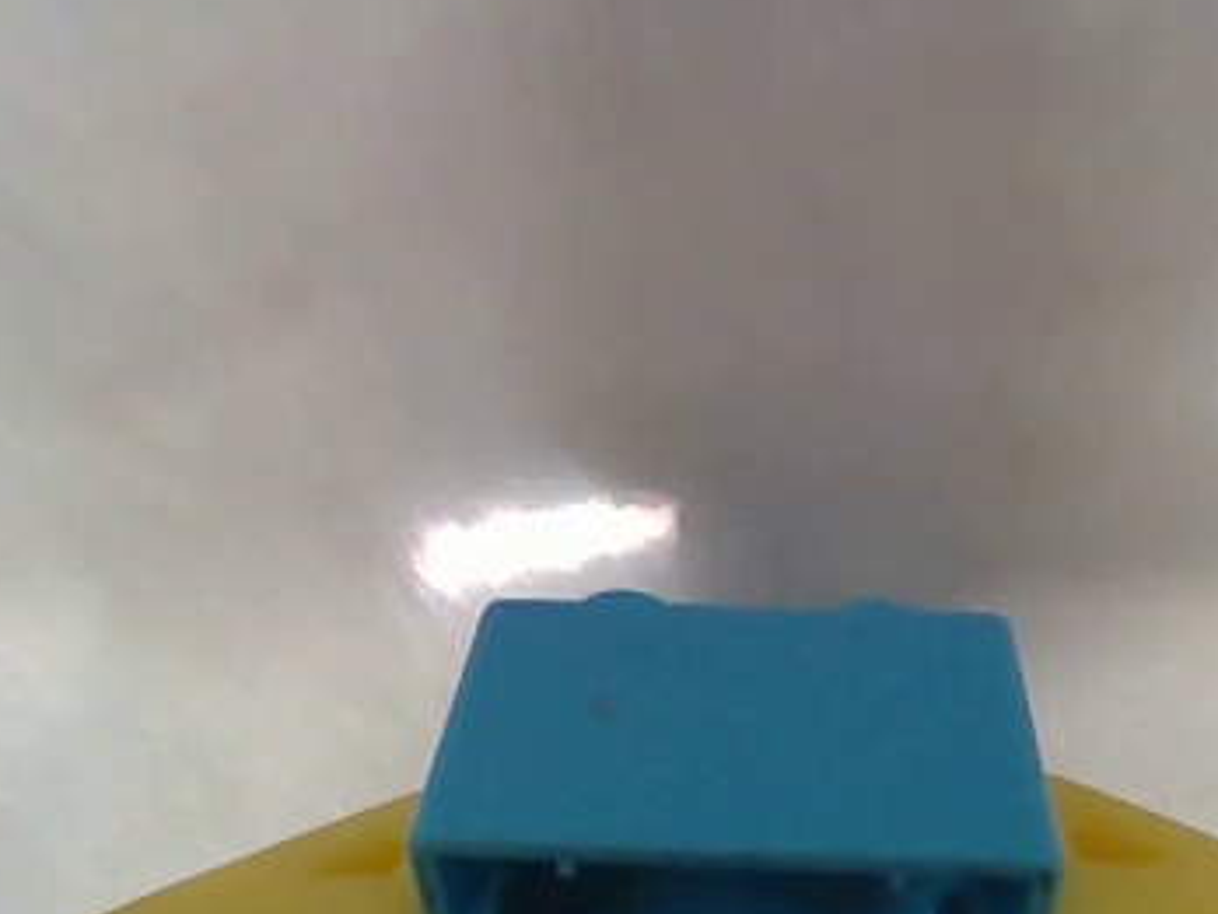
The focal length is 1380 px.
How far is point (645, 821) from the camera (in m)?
0.066
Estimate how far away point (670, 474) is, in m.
0.117
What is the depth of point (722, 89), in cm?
10.4
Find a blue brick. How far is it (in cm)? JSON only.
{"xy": [740, 852], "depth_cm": 6.4}
